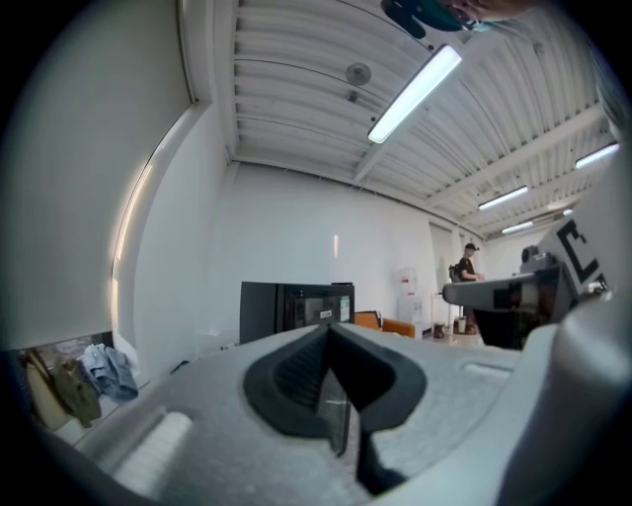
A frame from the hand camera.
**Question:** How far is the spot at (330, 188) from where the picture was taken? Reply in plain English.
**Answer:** The estimated depth of the spot at (330, 188) from the camera is 2.27 m.

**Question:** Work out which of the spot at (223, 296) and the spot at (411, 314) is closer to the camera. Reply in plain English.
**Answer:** In the comparison between the spot at (223, 296) and the spot at (411, 314), the closer to the camera is the spot at (223, 296).

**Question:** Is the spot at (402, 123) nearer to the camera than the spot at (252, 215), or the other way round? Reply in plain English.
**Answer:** Depth-wise, of the spot at (252, 215) and the spot at (402, 123), the nearer is the spot at (402, 123).

